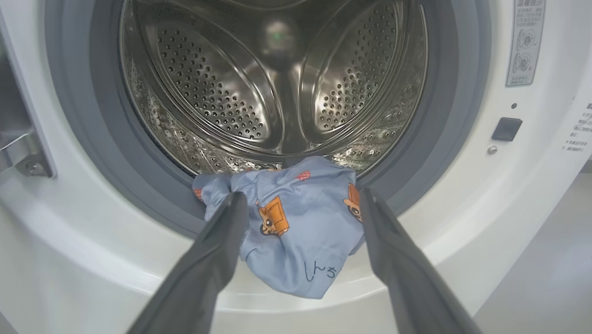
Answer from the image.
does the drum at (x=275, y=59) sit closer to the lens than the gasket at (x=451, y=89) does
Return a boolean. False
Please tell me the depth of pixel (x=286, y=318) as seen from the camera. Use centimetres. 35.3 centimetres
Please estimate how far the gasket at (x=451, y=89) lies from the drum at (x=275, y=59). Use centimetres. 37.4 centimetres
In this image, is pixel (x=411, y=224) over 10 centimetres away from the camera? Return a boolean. True
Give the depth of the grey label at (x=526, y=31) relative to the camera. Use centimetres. 20.0 centimetres
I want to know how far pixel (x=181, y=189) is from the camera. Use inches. 12.2 inches
